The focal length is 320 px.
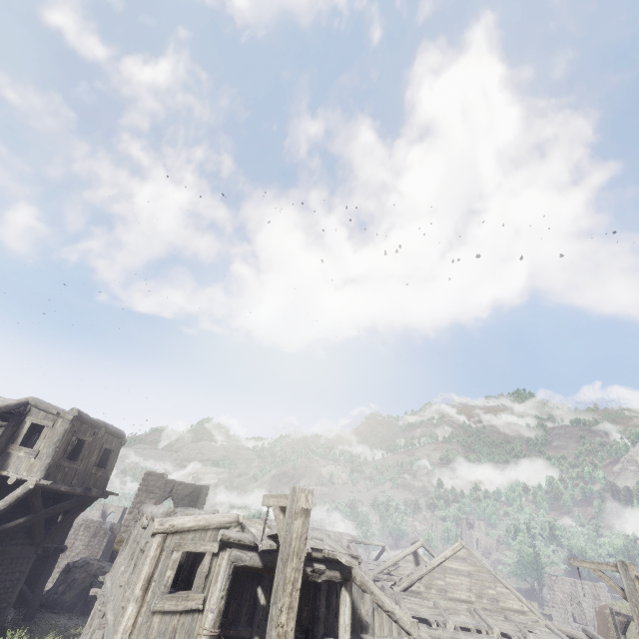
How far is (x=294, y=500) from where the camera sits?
16.0 feet

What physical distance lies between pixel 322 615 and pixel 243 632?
10.2ft

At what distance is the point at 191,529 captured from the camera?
965cm

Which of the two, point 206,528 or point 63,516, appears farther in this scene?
point 63,516

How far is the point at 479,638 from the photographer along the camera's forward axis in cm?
1620

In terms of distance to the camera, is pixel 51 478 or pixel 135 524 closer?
pixel 51 478

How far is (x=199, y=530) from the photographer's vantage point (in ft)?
32.1

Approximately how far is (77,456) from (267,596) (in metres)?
10.7

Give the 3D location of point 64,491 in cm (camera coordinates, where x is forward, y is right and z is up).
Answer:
(1433, -1144, -772)

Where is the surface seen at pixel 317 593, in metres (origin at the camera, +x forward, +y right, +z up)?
(12.41, -0.10, -10.65)

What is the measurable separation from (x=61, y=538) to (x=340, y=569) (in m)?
16.6

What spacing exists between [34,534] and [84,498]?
7.21 feet

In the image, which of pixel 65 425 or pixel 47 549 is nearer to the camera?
pixel 65 425

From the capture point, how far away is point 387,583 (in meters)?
22.7

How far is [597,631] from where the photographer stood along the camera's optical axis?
25.7 meters

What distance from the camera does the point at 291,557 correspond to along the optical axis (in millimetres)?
4480

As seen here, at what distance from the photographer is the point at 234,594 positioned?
11.1 metres

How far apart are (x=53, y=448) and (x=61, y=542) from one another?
8.26 meters

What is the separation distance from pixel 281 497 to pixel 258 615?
9.34 meters

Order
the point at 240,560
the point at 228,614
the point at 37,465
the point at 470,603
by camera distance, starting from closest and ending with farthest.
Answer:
the point at 240,560
the point at 228,614
the point at 37,465
the point at 470,603

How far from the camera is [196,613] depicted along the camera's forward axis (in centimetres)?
896

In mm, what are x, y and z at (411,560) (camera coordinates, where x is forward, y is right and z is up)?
(31203, 9020, -23549)

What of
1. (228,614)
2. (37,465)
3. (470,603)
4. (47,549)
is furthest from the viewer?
(470,603)
